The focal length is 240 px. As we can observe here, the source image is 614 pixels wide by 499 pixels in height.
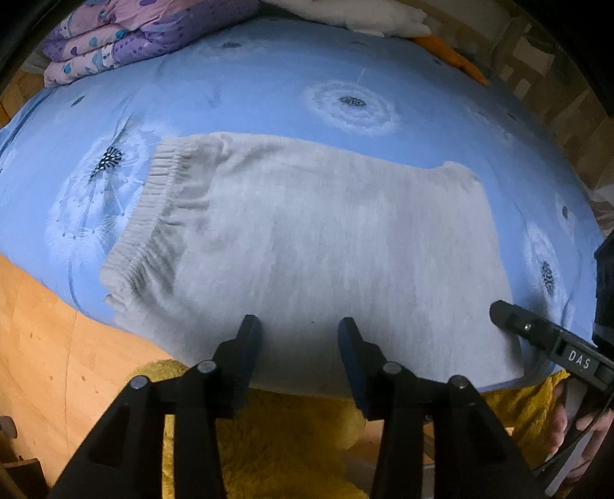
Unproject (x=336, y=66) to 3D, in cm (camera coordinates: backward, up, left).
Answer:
(-31.1, 35.2, -7.0)

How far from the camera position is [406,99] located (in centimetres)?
29.0

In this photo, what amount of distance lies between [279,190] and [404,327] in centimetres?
12.0

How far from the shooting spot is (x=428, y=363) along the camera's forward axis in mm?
124

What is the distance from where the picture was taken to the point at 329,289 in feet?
0.440

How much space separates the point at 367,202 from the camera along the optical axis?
159 mm

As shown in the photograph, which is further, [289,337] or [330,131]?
[330,131]

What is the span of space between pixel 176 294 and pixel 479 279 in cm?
21.9

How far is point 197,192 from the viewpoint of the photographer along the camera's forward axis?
0.146m

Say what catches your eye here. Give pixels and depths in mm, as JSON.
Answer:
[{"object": "pale grey fleece pants", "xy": [315, 238], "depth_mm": 145}, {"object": "blue dandelion-print bedsheet", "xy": [269, 85], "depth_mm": 258}]

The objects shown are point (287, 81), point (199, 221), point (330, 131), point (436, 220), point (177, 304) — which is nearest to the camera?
point (177, 304)

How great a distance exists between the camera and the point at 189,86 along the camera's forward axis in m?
0.248

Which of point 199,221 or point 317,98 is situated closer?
point 199,221

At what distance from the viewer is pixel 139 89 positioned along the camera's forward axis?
24.9 cm

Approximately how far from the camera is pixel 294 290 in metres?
0.132

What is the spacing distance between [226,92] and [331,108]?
0.141 m

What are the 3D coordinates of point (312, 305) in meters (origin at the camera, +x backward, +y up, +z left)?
(-0.130, -0.024, -0.008)

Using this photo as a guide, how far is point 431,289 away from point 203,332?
0.477ft
